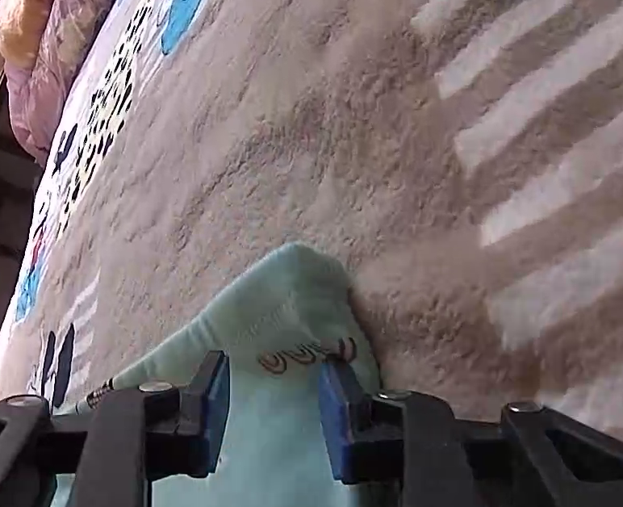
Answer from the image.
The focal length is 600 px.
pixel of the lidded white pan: not in frame
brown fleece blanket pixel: (563,162)
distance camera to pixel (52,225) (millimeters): 793
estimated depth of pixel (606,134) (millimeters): 104
